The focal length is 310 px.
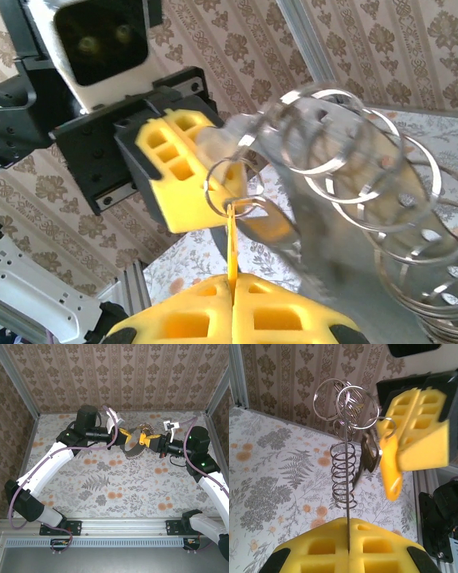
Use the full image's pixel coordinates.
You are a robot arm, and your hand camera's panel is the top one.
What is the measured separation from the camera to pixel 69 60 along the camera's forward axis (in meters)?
0.137

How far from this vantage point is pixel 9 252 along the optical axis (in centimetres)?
42.3

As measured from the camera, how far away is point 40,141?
0.800ft

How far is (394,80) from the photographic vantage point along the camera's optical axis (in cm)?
71.9

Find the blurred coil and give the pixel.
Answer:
(353, 168)

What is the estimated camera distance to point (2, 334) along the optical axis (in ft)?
2.512

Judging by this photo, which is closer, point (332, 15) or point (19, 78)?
point (19, 78)

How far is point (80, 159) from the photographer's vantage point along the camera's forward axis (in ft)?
0.547

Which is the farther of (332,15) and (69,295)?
(332,15)

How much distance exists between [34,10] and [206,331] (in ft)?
0.459

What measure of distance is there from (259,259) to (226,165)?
492 mm

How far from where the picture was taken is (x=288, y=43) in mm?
845

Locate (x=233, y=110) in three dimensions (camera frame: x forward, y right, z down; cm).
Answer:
(84.0, 1.3, -16.5)

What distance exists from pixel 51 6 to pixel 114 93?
0.065 m

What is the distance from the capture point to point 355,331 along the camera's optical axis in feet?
0.201

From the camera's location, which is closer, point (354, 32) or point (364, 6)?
point (364, 6)

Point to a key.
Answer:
(272, 226)

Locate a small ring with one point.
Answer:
(227, 185)

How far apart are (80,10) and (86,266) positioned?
0.806m

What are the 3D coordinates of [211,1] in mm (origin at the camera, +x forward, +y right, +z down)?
(741, -42, -409)
